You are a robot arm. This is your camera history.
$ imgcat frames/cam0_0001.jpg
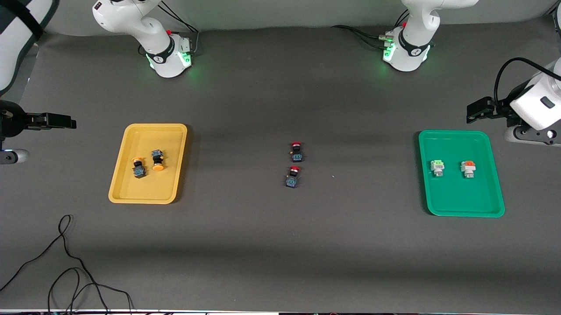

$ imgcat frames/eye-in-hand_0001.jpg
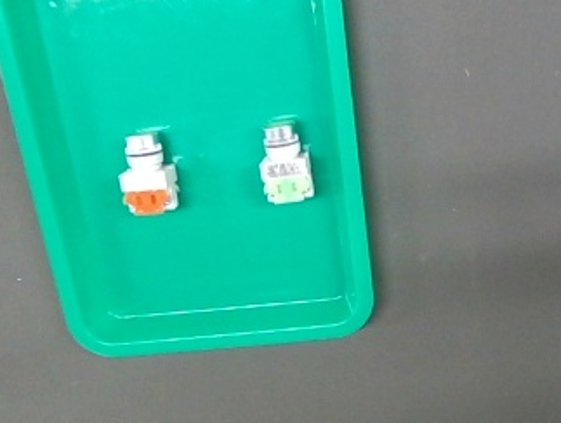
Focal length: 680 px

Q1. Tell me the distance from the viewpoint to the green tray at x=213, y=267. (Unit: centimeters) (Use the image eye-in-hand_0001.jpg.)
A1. about 60.6 cm

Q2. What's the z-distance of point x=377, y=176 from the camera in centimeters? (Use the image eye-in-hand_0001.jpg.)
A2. about 56.0 cm

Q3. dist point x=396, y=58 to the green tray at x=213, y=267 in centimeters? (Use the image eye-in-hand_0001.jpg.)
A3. about 23.9 cm

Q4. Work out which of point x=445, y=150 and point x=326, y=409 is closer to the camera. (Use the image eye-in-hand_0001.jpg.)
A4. point x=445, y=150

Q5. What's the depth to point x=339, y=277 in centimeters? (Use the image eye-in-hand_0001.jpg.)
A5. about 59.1 cm

